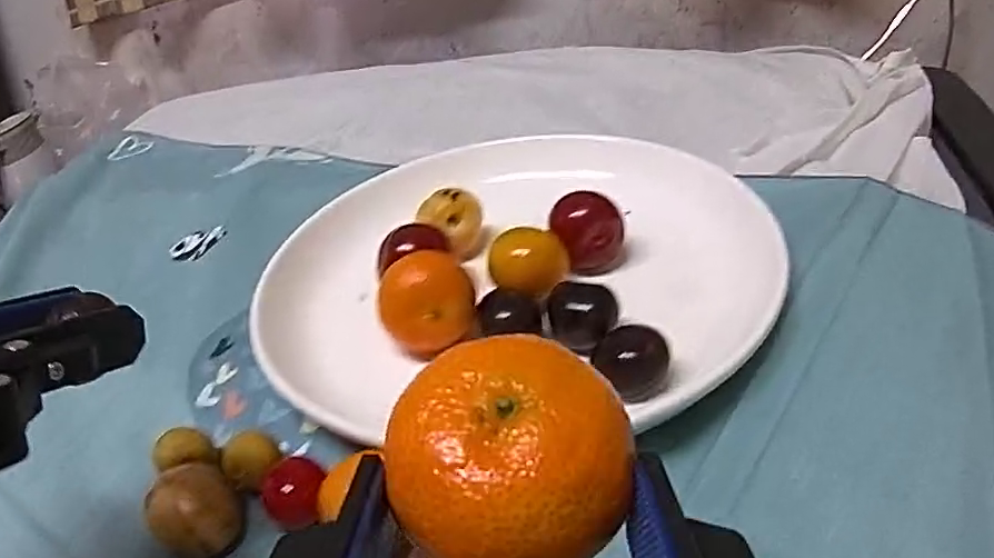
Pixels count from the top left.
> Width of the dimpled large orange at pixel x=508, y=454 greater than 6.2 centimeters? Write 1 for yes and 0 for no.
0
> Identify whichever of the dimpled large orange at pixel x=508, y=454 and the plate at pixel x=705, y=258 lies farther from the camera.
The plate
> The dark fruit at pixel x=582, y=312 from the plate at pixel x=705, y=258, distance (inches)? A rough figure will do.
3 inches
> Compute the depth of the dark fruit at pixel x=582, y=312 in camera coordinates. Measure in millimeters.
289 millimeters
